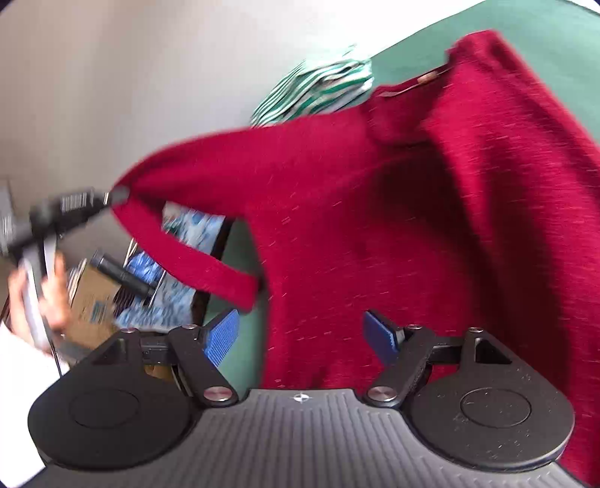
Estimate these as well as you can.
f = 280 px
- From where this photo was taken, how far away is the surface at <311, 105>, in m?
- approximately 0.411 meters
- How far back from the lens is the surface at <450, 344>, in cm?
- approximately 7.8 centimeters
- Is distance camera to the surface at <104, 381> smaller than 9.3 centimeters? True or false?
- true
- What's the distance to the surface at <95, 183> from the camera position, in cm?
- approximately 72.2 centimeters
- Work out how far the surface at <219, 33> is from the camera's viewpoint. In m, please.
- approximately 0.405 meters
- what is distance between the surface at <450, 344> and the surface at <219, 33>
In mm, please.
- approximately 594 millimeters
